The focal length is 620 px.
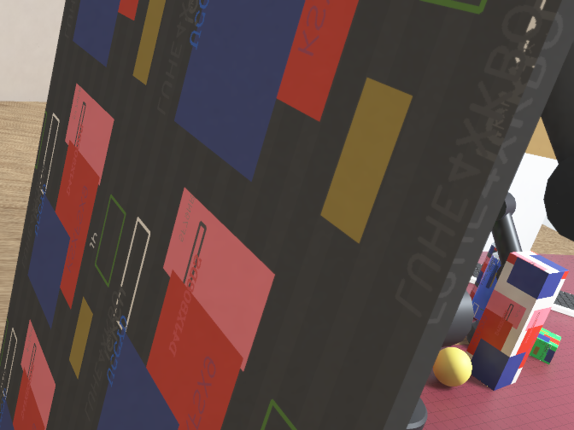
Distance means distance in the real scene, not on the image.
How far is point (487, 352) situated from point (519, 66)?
0.749m

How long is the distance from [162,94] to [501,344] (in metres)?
0.636

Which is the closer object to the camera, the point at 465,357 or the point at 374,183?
the point at 374,183

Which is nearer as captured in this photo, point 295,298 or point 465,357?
point 295,298

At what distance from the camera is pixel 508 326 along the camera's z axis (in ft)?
3.014

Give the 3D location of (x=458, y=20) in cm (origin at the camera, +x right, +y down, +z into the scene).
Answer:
(8.7, -9.9, 31.1)

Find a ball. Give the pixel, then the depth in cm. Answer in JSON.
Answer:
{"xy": [452, 367], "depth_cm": 88.1}

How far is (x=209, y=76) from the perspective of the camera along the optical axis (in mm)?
522

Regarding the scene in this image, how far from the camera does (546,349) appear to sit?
3.567 ft

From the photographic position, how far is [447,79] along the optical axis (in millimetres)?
314

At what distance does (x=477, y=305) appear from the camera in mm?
1176

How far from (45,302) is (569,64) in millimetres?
716

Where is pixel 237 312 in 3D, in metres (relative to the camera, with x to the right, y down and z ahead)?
(-0.037, 0.073, 0.463)

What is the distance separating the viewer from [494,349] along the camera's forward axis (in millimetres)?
936

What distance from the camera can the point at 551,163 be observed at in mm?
2223

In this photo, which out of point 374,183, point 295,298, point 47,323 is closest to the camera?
point 374,183

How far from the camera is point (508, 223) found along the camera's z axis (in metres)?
1.025

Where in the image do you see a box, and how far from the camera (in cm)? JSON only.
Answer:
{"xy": [513, 317], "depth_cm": 91.3}

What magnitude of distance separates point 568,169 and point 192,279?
1.167 ft
